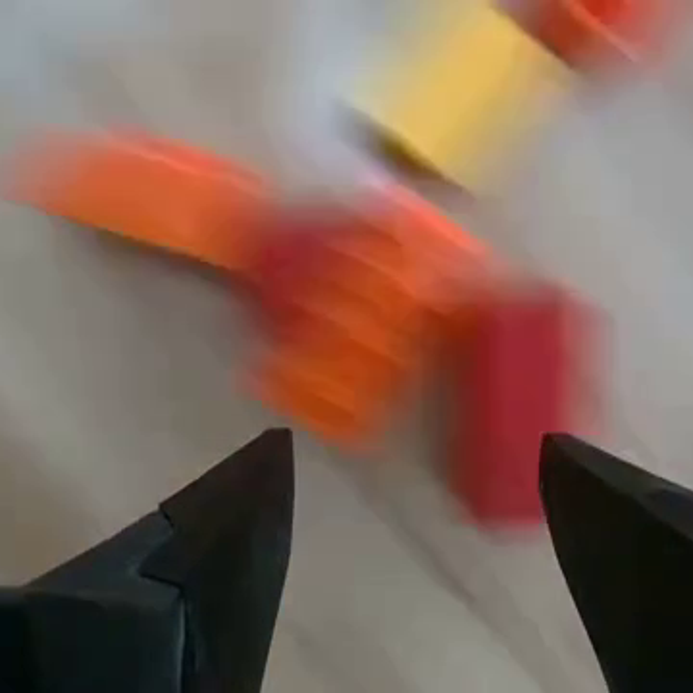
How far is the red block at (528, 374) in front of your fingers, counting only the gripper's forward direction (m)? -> 0.048 metres
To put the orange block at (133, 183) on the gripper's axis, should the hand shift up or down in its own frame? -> up
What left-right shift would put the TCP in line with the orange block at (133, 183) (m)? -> left: 0.066 metres
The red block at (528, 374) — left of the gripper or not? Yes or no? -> no
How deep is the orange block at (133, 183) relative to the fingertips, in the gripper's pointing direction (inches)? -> 2.2 inches
